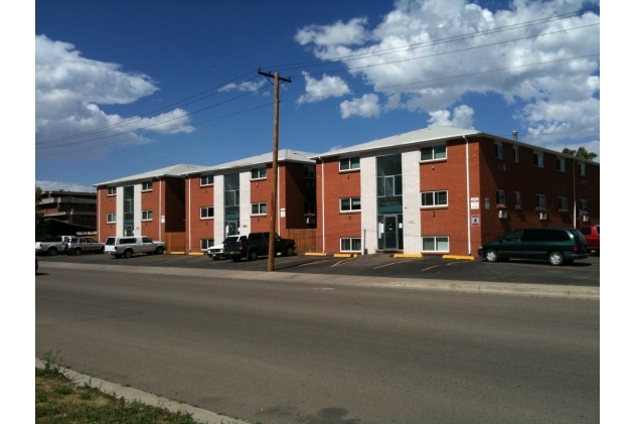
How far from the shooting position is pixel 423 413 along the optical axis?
592 centimetres

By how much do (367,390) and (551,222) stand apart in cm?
3244

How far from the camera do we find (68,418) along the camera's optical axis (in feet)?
18.1

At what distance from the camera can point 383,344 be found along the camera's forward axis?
9.26 metres

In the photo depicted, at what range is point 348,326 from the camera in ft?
36.2

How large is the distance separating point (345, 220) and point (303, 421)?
3022 cm

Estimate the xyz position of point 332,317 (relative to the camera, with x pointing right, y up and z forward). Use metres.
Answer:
(0.32, -2.25, 12.25)

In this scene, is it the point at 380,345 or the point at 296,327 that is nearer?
the point at 380,345

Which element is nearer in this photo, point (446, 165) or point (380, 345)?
point (380, 345)

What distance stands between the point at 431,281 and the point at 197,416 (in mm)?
15808

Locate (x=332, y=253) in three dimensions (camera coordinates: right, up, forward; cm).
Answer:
(96, -262, 3659)

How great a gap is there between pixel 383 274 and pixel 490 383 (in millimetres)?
17522

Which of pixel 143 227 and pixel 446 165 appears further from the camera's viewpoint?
pixel 143 227

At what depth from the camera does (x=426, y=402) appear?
6258 mm

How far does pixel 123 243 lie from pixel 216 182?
9160 mm

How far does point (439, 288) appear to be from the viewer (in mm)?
19266

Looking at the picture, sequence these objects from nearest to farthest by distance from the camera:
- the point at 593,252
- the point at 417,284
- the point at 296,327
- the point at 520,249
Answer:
the point at 296,327
the point at 417,284
the point at 520,249
the point at 593,252

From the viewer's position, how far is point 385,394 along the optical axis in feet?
21.6

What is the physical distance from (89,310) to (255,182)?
29179mm

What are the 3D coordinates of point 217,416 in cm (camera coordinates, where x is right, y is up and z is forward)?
(-101, -207, 583)

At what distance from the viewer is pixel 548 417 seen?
5699 mm

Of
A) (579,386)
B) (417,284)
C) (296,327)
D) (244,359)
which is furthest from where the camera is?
(417,284)

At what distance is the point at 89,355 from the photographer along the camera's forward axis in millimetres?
9094
